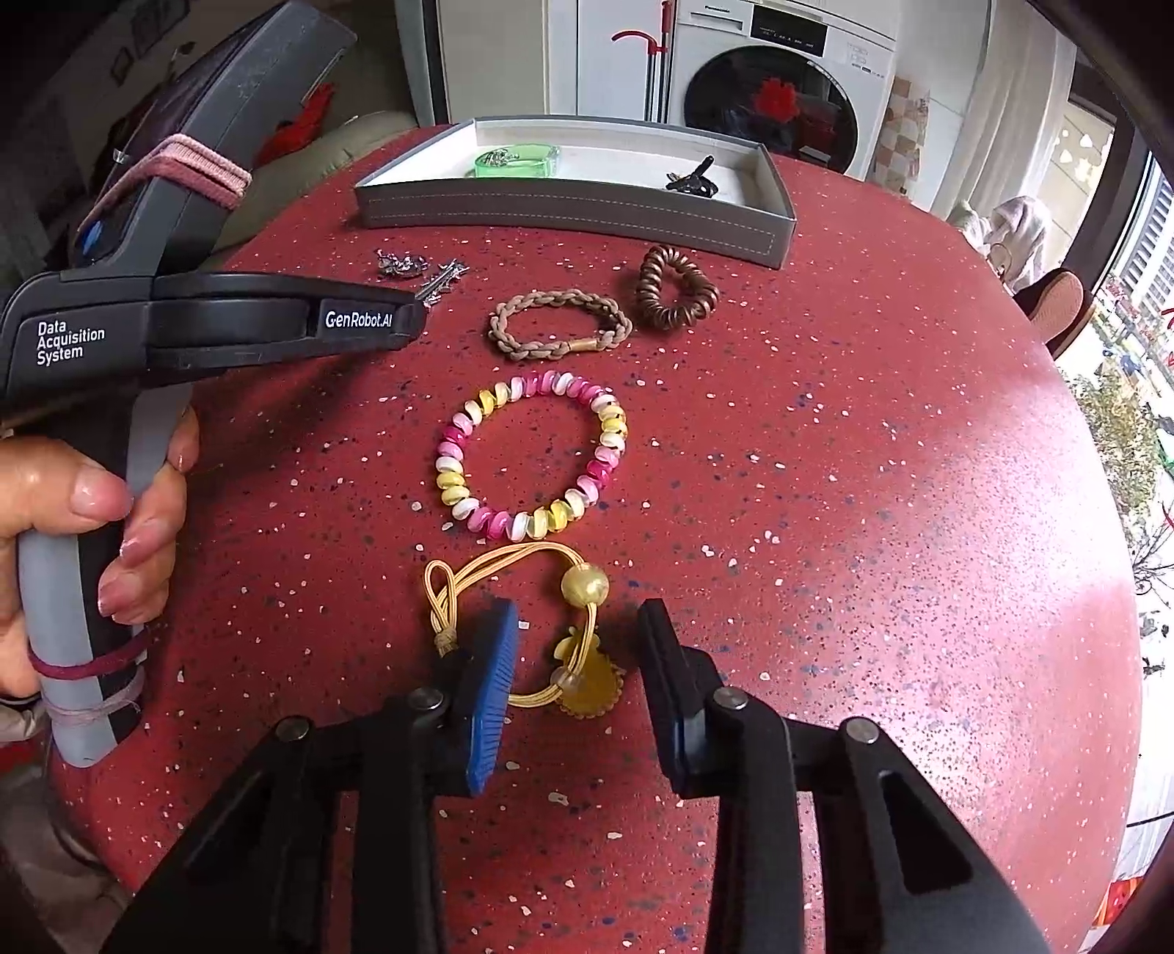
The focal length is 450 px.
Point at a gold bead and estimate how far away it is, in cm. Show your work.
Position in the image: (585, 584)
Opposite edges: (560, 585), (609, 585)
Size in the image = 609 - 560 = 49 px
True size: about 1.4 cm
Distance from the camera = focal length * true size / size in the image = 450 * 1.4 / 49 = 12.9 cm
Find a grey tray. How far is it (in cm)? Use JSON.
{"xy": [613, 164], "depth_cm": 31.3}
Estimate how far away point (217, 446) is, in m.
0.166
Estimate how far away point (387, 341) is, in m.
0.114
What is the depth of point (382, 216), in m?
0.252
